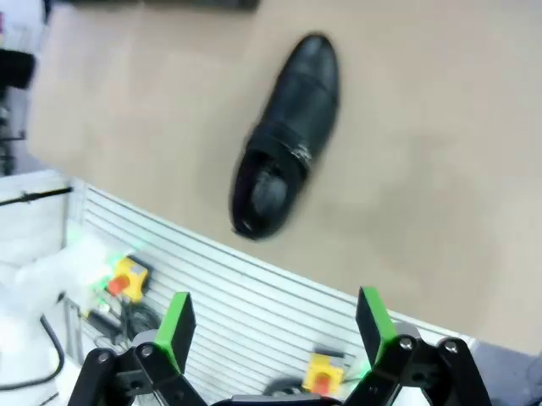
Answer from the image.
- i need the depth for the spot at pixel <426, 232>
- 382 mm.
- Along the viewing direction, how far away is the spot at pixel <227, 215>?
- 456 mm.
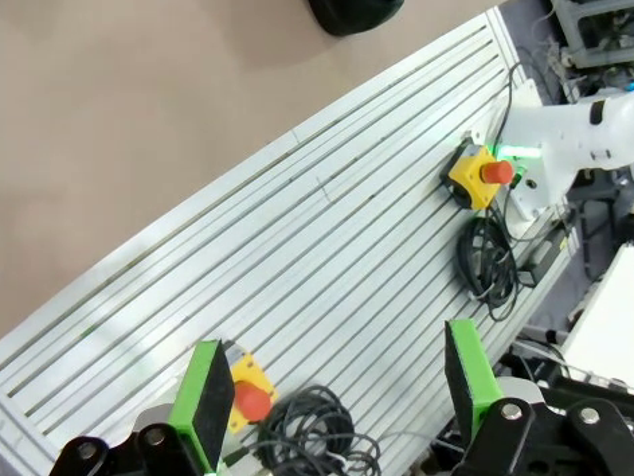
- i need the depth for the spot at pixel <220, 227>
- 575 mm.
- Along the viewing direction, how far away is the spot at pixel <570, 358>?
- 876 mm.
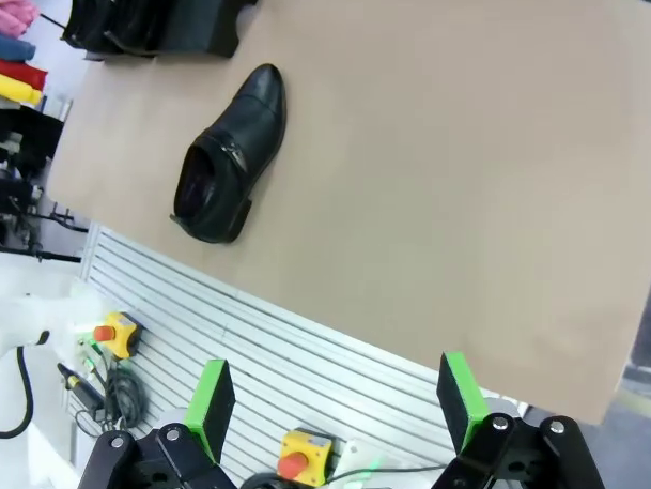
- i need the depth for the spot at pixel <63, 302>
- 760 mm.
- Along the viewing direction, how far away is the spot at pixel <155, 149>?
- 646 mm.
